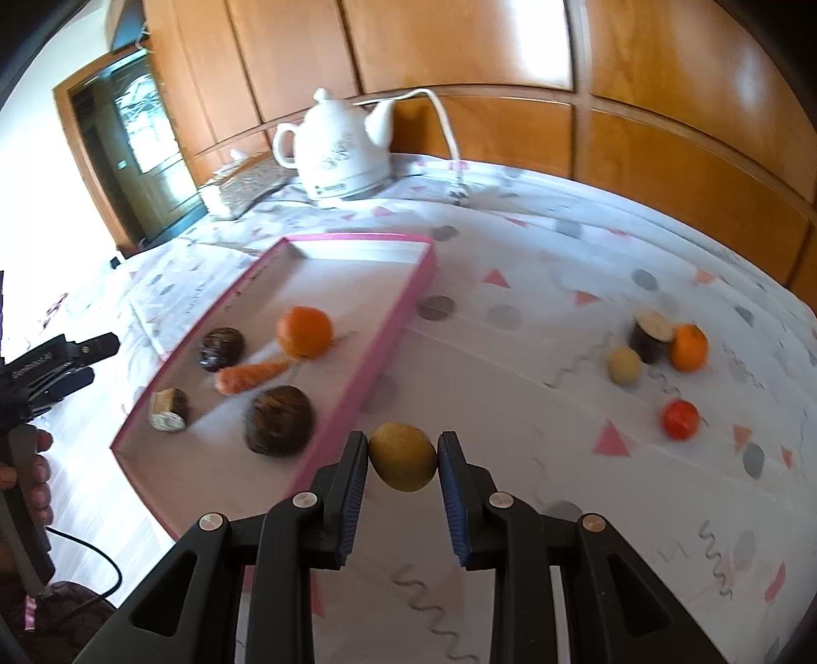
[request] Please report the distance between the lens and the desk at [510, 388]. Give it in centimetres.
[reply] Around 19.6 centimetres.
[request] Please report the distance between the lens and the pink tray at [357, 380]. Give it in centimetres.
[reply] Around 18.6 centimetres.
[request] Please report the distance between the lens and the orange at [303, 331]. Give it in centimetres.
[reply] Around 20.8 centimetres.
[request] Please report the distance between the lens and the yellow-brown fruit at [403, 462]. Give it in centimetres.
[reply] Around 10.8 centimetres.
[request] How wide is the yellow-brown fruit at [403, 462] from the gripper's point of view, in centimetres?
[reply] Around 2.4 centimetres.
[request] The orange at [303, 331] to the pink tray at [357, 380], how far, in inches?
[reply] Around 2.2 inches.
